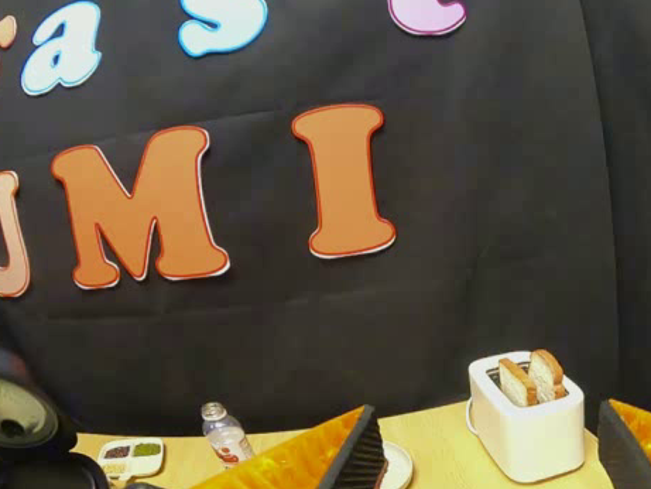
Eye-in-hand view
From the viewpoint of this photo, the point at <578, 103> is 80 centimetres away.
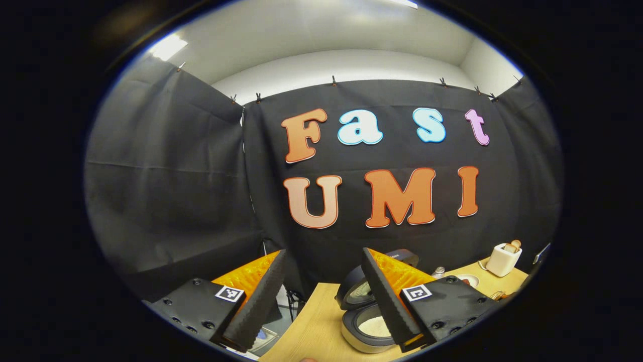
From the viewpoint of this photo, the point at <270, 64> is 93 centimetres away.
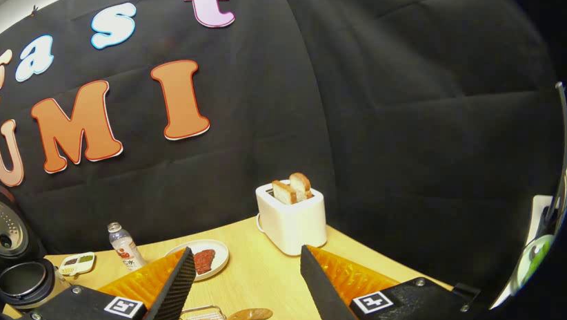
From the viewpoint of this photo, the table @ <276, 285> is 41 centimetres away.
